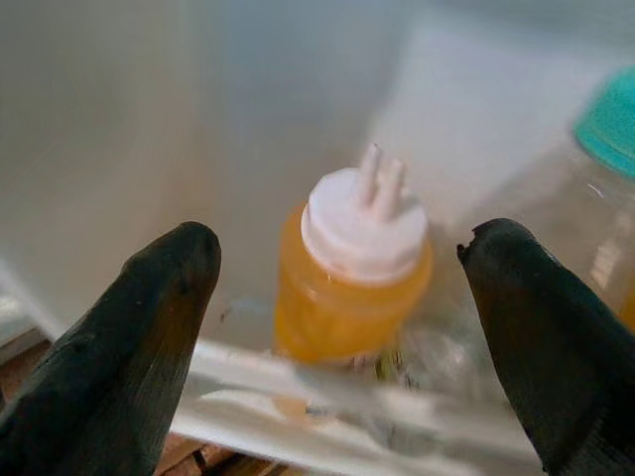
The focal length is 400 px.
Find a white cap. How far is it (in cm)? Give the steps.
Location: (364, 223)
Opposite edges: (332, 173), (402, 278)
Apparent span = √((402 - 332)² + (278 - 173)²) = 126 px
Physical span ≈ 3.3 cm
Depth = focal length · physical span / apparent span = 400 · 3.3 / 126 = 10.5 cm
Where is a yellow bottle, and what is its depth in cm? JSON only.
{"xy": [355, 252], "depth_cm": 9.8}
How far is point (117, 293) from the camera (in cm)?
6.9
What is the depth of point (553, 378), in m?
0.069
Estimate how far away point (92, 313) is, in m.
0.065
